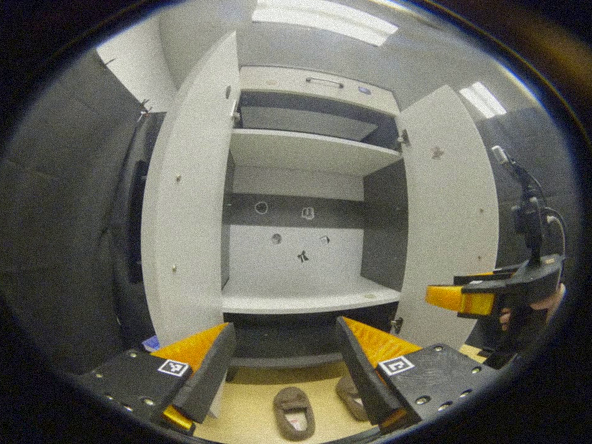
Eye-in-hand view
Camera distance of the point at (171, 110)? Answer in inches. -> 5.4 in
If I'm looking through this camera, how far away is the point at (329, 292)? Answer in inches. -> 19.6 in
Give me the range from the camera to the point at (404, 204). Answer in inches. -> 19.7 in
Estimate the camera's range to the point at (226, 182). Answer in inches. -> 19.8 in
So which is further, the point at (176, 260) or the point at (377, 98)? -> the point at (377, 98)
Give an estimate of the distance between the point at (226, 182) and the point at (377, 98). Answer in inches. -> 23.8 in
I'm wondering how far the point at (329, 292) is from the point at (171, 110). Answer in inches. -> 21.4 in
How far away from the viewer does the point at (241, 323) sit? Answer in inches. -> 23.5 in
